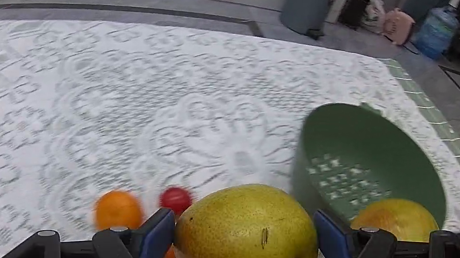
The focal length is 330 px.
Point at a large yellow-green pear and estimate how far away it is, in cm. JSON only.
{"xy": [245, 244], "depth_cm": 11.8}
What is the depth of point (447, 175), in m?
0.515
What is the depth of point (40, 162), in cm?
30.5
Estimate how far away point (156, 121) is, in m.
0.401
